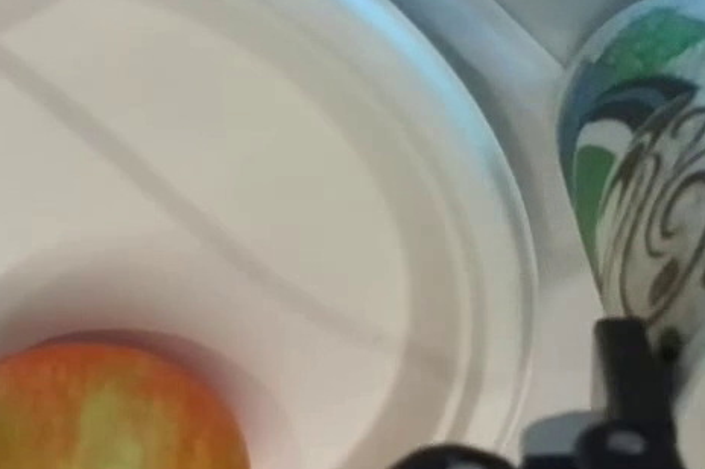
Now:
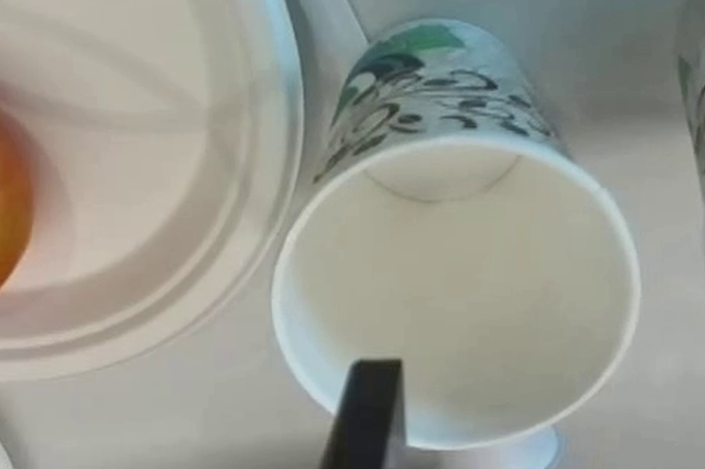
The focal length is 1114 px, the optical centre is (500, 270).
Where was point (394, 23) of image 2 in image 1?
[590, 26]
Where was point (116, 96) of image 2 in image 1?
[280, 263]
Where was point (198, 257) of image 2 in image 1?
[449, 410]
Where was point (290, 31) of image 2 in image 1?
[470, 100]
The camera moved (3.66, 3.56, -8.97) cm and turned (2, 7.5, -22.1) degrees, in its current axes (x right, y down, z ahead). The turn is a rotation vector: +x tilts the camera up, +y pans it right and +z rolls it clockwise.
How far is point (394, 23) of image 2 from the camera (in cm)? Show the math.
Same point in image 1: (590, 26)
Lens distortion: small
Corrected for the turn = (590, 26) rotated by (-2, -7.5, 22.1) degrees = (524, 91)
Parallax in x = 524 − 394 = 130 px
Pixels from centre = 524 − 500 = 24 px
Depth = (focal length × move right − pixels from centre × move ahead) / parallax = (1114 × 3.66 − 24 × (-8.97)) / 130 = (4077.24 − (-215.28)) / 130 = 4292.52 / 130 = 33.0 cm
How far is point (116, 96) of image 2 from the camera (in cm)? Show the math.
Same point in image 1: (280, 263)
Lens distortion: small
Corrected for the turn = (280, 263) rotated by (-2, -7.5, 22.1) degrees = (140, 188)
Parallax in y = 188 − 96 = 92 px
Pixels from centre = 188 − 270 = -82 px
Depth = (focal length × move down − pixels from centre × move ahead) / parallax = (1114 × 3.56 − (-82) × (-8.97)) / 92 = (3965.84 − 735.54) / 92 = 3230.3 / 92 = 35.1 cm
